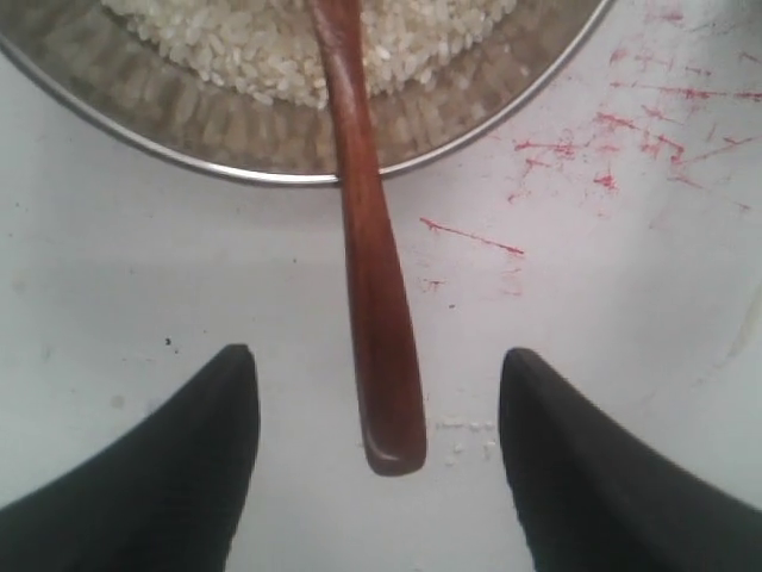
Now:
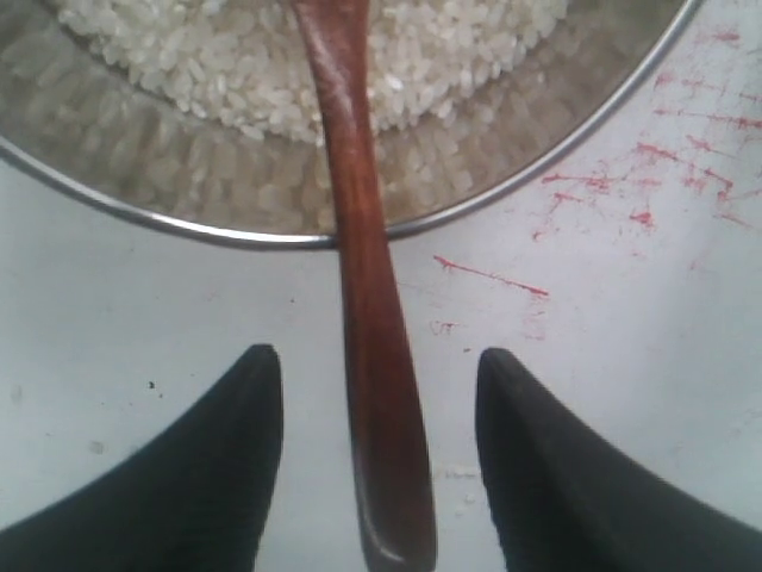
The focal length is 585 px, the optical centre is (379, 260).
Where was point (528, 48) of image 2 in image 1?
[494, 22]
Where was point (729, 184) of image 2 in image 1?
[680, 149]
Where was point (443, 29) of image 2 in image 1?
[423, 6]
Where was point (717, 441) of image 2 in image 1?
[682, 390]
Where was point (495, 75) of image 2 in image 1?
[468, 46]
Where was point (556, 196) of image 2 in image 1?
[527, 161]
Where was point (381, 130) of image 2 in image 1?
[373, 95]
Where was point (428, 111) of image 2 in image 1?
[412, 77]
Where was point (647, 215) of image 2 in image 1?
[609, 178]
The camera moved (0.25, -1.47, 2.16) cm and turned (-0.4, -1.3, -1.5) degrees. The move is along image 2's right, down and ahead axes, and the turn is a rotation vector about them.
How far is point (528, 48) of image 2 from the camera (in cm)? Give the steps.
In image 1: (494, 22)
Lens distortion: small
With the camera's turn undone = (494, 22) rotated by (0.4, 1.3, 1.5) degrees = (515, 19)
Shift in y = 19 - 48 = -29 px
Pixels from centre = 19 - 260 = -241 px
Depth = (focal length * move down - pixels from centre * move ahead) / shift = (585 * (-1.47) - (-241) * 2.16) / (-29) = (-859.95 - (-520.56)) / (-29) = -339.39 / (-29) = 11.7 cm
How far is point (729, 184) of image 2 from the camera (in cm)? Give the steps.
In image 1: (680, 149)
Lens distortion: small
With the camera's turn undone = (680, 149) rotated by (0.4, 1.3, 1.5) degrees = (700, 152)
Shift in y = 152 - 184 = -32 px
Pixels from centre = 152 - 260 = -108 px
Depth = (focal length * move down - pixels from centre * move ahead) / shift = (585 * (-1.47) - (-108) * 2.16) / (-32) = (-859.95 - (-233.28)) / (-32) = -626.67 / (-32) = 19.6 cm
